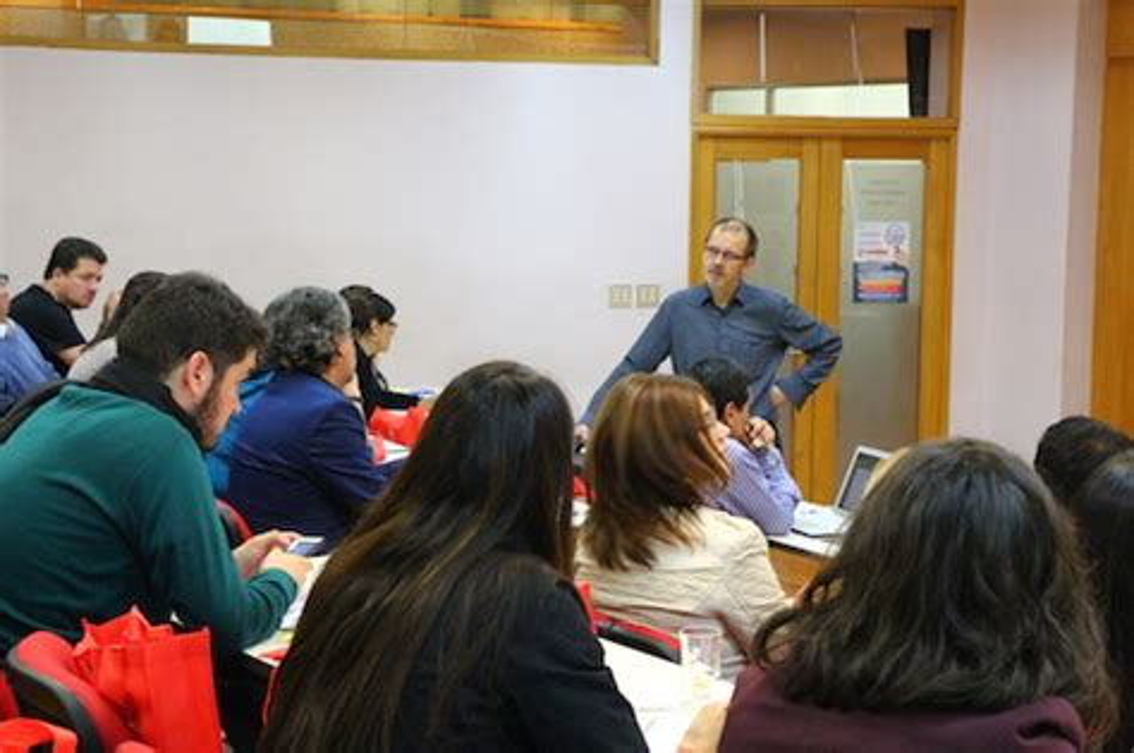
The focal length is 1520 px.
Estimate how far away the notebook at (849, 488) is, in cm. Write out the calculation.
Endpoints: (865, 445), (809, 536)
True span ≈ 33.2 cm
Span in pixels = √((865 - 809)² + (536 - 445)²) = 107 px
Depth = focal length × true span / span in pixels = 1520 × 33.2 / 107 = 471.6 cm
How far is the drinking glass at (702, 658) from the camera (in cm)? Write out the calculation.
Endpoints: (703, 624), (706, 702)
True span ≈ 14.8 cm
Span in pixels = √((706 - 703)² + (702 - 624)²) = 78 px
Depth = focal length × true span / span in pixels = 1520 × 14.8 / 78 = 288.4 cm
